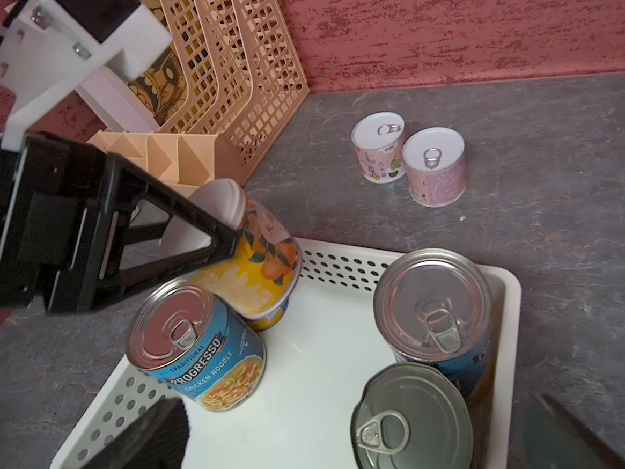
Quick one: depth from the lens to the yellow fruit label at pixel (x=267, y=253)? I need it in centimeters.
24.6 centimeters
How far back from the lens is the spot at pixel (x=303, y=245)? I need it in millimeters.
387 millimeters
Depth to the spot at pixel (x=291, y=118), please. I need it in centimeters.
71.4 centimeters
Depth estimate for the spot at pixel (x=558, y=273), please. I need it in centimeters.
34.6 centimeters
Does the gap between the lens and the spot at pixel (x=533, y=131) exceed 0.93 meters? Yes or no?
no
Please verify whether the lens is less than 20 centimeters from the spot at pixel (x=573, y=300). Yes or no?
no
